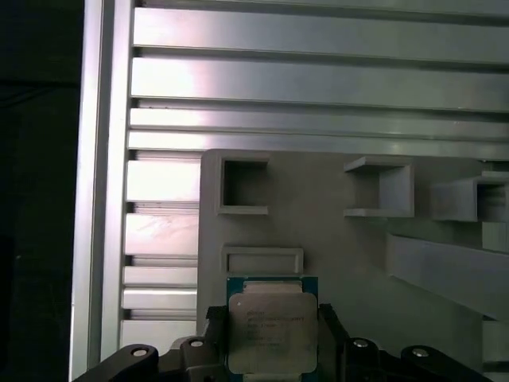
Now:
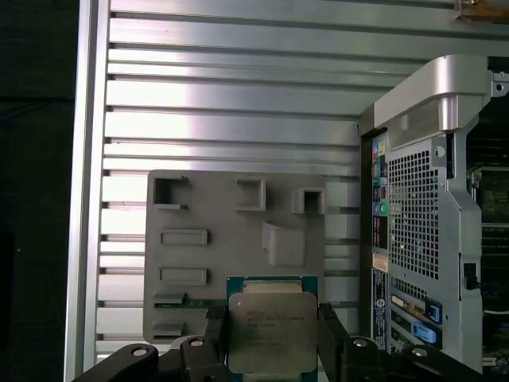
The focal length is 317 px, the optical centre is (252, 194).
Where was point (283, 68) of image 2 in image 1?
out of view
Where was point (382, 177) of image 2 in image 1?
out of view
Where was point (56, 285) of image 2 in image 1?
[61, 296]
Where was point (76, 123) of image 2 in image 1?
[85, 75]
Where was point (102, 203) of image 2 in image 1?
[126, 203]
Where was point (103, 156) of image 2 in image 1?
[128, 128]
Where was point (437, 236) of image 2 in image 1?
out of view
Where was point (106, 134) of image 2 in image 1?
[133, 93]
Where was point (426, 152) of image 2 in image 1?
out of view
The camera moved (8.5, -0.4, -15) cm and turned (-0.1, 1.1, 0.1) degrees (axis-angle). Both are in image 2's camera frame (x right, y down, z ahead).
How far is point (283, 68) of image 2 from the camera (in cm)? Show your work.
In image 1: out of view, so can't triangulate
Estimated depth ≈ 40.5 cm
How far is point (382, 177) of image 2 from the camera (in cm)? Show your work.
In image 1: out of view, so can't triangulate
Estimated depth ≈ 36.2 cm
